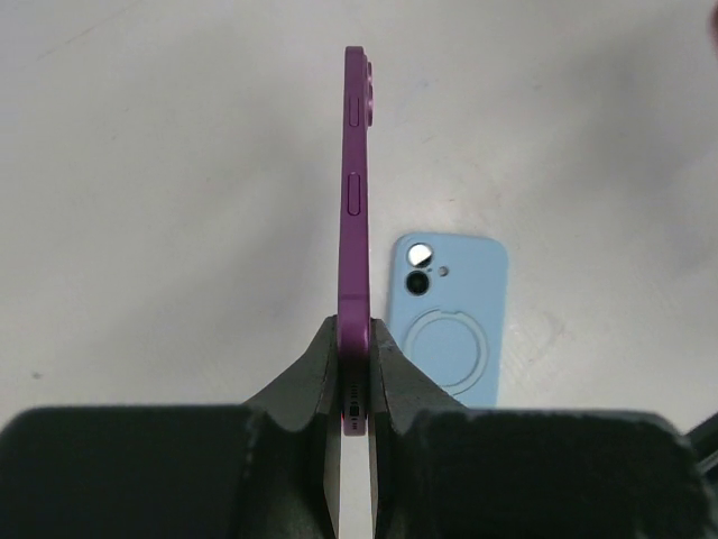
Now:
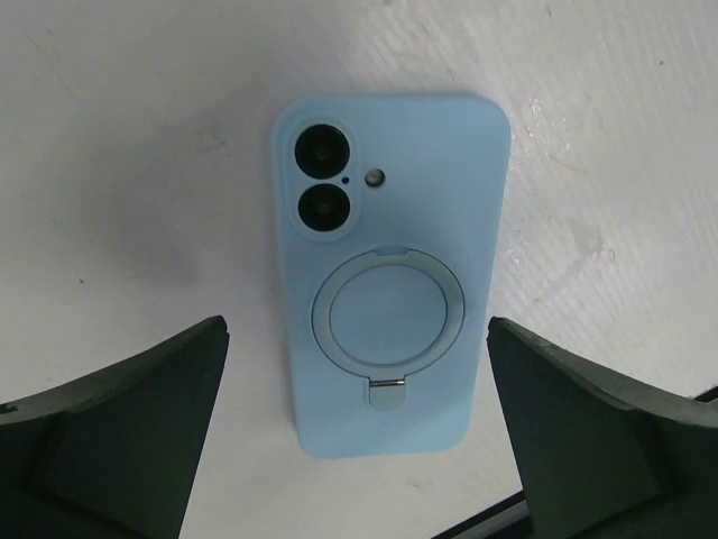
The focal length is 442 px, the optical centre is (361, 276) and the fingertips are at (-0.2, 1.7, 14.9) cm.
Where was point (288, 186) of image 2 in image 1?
[401, 270]
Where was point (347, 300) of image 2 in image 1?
[424, 336]
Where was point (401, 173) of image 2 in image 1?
[455, 272]
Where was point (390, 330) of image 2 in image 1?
[445, 360]
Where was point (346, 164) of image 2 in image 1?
[430, 263]
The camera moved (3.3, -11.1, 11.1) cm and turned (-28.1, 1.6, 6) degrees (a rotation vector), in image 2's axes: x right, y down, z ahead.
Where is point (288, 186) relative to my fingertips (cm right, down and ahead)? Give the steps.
Match in image 1: (401, 270)
Lens distortion: small
Without the rotation = (401, 270) rotated by (28.1, -1.6, -6) degrees = (380, 29)
Shift in y = 29 − 186 = -157 px
Pixels from centre = 29 − 276 = -247 px
Depth = (focal length × move down − pixels from centre × move ahead) / shift = (442 × (-11.1) − (-247) × 11.1) / (-157) = (-4906.2 − (-2741.7)) / (-157) = -2164.5 / (-157) = 13.8 cm
Right of the camera = (x − centre x) × depth / focal length = (288 − 361) × 13.8 / 442 = -2.3 cm
Down from the camera = (y − centre y) × depth / focal length = (186 − 276) × 13.8 / 442 = -2.8 cm
Offset = (right, down, depth) − fingertips = (-2.3, -2.8, 13.8) − (-0.2, 1.7, 14.9) = (-2.1, -4.5, -1.1) cm
Is that point where the fingertips would close? no
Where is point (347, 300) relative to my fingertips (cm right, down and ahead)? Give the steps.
Match in image 1: (424, 336)
Lens distortion: small
Without the rotation = (424, 336) rotated by (28.1, -1.6, -6) degrees = (409, 106)
Shift in y = 106 − 300 = -194 px
Pixels from centre = 106 − 276 = -170 px
Depth = (focal length × move down − pixels from centre × move ahead) / shift = (442 × (-11.1) − (-170) × 11.1) / (-194) = (-4906.2 − (-1887)) / (-194) = -3019.2 / (-194) = 15.6 cm
Right of the camera = (x − centre x) × depth / focal length = (347 − 361) × 15.6 / 442 = -0.5 cm
Down from the camera = (y − centre y) × depth / focal length = (300 − 276) × 15.6 / 442 = 0.8 cm
Offset = (right, down, depth) − fingertips = (-0.5, 0.8, 15.6) − (-0.2, 1.7, 14.9) = (-0.3, -0.9, 0.7) cm
Is that point where the fingertips would close? maybe
